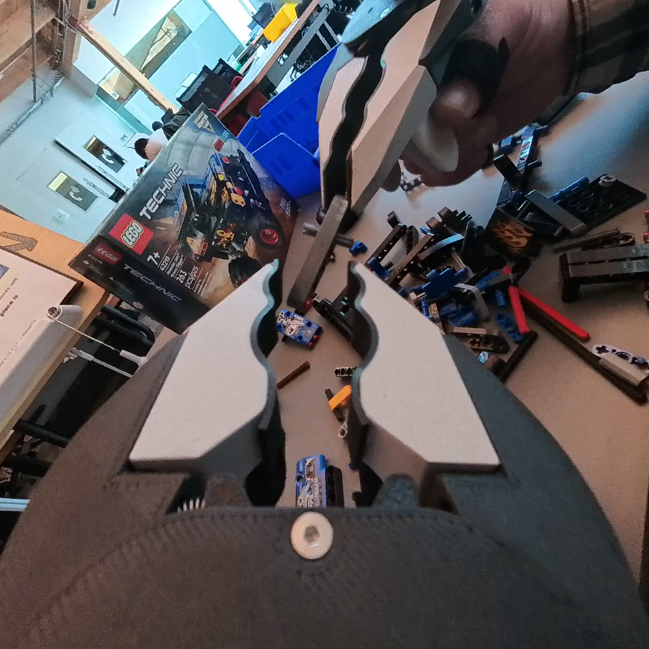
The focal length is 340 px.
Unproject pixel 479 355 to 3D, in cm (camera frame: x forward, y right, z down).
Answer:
(20.6, 9.2, 1.6)

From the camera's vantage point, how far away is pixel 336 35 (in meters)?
2.596

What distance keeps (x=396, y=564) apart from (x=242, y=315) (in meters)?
0.072

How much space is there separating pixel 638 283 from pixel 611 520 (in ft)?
0.375

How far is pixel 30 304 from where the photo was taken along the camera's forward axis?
0.305m

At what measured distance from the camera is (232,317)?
0.100 m

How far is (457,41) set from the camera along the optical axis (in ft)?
0.480

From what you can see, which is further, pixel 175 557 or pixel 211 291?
pixel 211 291

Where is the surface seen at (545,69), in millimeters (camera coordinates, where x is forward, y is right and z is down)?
(187, 127, -149)

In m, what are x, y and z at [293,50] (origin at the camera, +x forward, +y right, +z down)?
(2.100, -0.214, -1.839)

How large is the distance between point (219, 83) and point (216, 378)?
347.6cm

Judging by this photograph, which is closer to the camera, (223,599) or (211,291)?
(223,599)

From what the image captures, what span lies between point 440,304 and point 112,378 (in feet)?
4.864

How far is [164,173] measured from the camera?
1.082 feet

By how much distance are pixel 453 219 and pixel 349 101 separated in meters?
0.143

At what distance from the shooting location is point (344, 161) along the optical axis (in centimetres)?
15.6

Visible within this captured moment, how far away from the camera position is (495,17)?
0.155m

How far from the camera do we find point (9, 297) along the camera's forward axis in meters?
0.307

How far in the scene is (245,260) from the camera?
1.279 feet

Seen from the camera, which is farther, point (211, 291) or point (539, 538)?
point (211, 291)

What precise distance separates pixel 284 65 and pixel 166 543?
264.2 cm
